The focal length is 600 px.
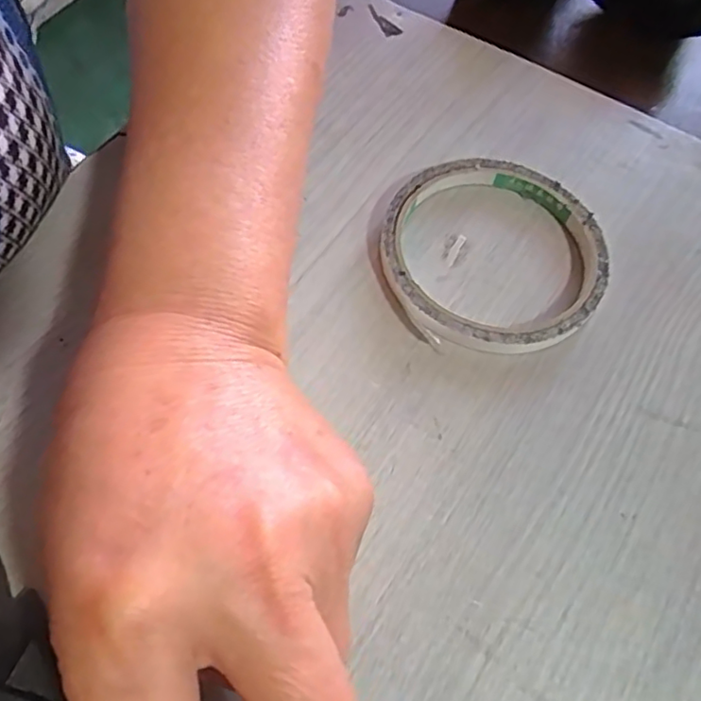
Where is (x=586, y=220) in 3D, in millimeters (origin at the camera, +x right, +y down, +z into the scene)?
(97, -53, 245)

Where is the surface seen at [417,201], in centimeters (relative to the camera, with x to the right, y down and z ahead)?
(2.8, -6.2, 25.0)

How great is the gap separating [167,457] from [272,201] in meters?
0.09

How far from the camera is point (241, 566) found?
0.399ft

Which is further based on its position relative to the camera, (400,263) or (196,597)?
(400,263)

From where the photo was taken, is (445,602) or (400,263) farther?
(400,263)

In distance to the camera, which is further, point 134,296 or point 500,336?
point 500,336

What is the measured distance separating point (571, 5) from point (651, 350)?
21.7 centimetres

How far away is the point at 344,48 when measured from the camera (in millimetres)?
304

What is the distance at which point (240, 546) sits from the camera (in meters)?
0.12

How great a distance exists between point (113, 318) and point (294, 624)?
0.313 feet

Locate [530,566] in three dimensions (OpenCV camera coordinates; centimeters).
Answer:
(5.8, 6.9, 19.2)

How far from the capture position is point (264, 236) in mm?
185

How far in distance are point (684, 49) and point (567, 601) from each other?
0.936 feet

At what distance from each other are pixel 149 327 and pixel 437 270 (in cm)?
12.2

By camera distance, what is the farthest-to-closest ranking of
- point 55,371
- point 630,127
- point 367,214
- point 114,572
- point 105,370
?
point 630,127 → point 367,214 → point 55,371 → point 105,370 → point 114,572

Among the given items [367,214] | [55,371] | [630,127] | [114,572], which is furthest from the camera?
[630,127]

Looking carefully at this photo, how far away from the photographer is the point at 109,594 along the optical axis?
0.11 m

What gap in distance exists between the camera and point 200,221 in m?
0.17

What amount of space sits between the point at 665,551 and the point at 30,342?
23.1 centimetres

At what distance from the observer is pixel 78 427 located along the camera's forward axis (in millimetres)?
145

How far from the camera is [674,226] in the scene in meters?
0.25

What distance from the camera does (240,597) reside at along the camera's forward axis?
12.1 cm
